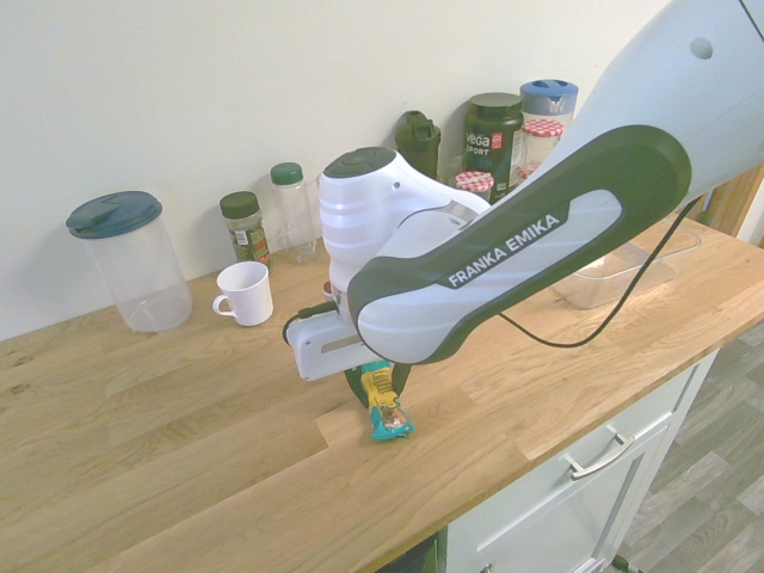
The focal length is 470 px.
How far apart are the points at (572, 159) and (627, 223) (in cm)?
4.7
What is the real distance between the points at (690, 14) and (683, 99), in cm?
4.6
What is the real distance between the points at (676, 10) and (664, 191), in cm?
10.0
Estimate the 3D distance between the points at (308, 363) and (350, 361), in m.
0.051
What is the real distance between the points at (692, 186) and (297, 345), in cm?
38.6
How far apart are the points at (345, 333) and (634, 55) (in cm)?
36.7
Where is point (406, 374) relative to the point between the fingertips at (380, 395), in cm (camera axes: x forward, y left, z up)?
-2.5, -3.5, 3.4
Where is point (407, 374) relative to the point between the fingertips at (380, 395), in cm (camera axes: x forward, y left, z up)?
-2.4, -3.6, 3.4
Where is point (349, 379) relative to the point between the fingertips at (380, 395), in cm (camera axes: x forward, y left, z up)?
-6.1, 3.8, 3.5
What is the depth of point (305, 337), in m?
0.507
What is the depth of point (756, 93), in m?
0.232
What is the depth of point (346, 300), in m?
0.485
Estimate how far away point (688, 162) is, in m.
0.246
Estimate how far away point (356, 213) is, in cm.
41.5
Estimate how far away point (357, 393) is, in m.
0.605
